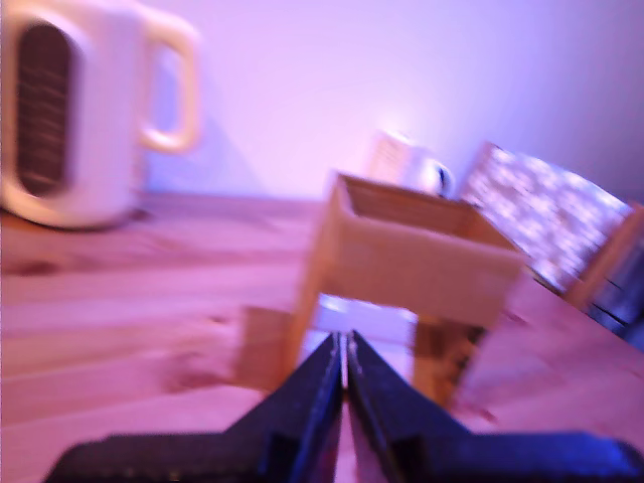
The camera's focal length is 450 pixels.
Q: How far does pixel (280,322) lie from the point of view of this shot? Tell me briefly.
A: It's roughly 473 millimeters from the lens.
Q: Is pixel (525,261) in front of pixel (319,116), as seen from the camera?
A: Yes
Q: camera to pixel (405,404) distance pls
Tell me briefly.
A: 86 millimeters from the camera.
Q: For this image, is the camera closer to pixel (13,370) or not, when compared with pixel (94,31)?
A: Yes
